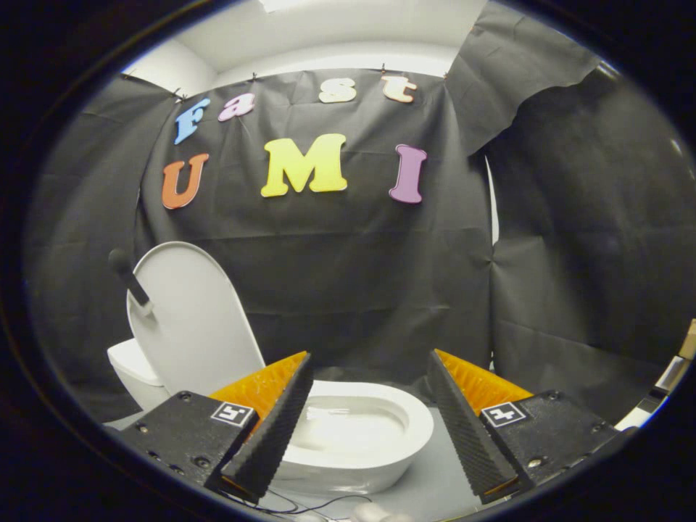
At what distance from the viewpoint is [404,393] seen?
0.489m

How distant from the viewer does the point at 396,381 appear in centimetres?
104.9

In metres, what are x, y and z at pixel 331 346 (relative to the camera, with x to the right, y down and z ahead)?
(-0.088, 0.474, 1.071)

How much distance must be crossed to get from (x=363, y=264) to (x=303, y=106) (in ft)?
3.288

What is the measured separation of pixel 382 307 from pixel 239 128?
131.4 cm

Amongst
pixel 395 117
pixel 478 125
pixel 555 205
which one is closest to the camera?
pixel 555 205

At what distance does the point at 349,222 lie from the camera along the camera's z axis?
3.276 ft

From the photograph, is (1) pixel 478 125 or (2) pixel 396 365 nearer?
(1) pixel 478 125

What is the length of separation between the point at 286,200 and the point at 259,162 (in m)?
0.281

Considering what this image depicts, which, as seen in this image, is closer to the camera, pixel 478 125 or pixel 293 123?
pixel 478 125

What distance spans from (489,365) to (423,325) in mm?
433

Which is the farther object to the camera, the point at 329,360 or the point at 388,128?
the point at 329,360

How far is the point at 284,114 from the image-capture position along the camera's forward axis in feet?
3.114

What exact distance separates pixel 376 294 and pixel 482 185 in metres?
0.733

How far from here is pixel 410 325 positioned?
103.4 cm

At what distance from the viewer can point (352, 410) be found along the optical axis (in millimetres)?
493

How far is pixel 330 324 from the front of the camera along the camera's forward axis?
105.8 cm

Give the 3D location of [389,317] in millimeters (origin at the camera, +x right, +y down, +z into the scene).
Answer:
(190, 300, 1047)

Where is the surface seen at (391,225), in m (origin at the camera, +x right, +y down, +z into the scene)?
(0.186, -0.180, 0.996)

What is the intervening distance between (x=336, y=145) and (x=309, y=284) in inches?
29.25

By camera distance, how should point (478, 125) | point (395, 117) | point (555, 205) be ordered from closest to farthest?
point (555, 205) → point (478, 125) → point (395, 117)

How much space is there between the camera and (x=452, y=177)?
2.978 feet

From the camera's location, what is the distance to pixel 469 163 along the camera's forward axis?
84.9cm
